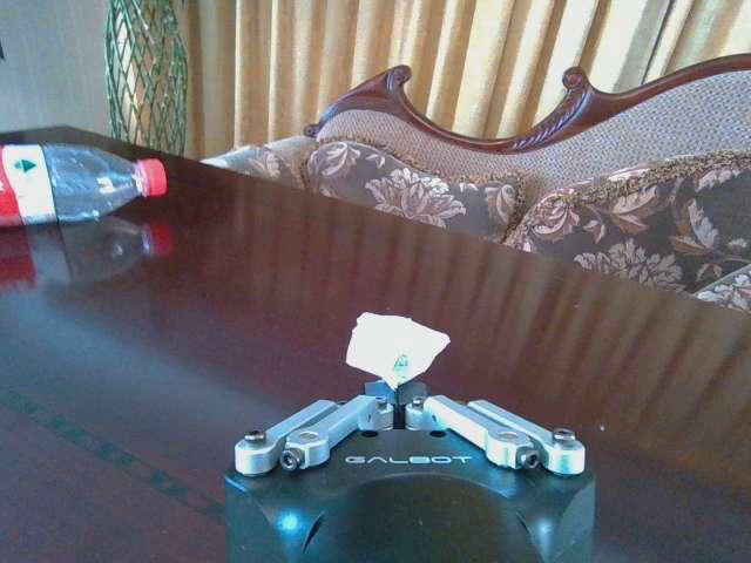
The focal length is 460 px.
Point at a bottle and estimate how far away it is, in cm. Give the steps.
Pixel: (51, 182)
Edge pixels: (82, 147), (83, 219)
Size in the image = sqrt((83 - 82)^2 + (219 - 147)^2) = 72 px
True size ≈ 6.1 cm
Depth = focal length * true size / size in the image = 460 * 6.1 / 72 = 39.0 cm
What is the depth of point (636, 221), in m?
1.200
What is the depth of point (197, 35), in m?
2.368
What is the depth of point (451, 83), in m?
2.039
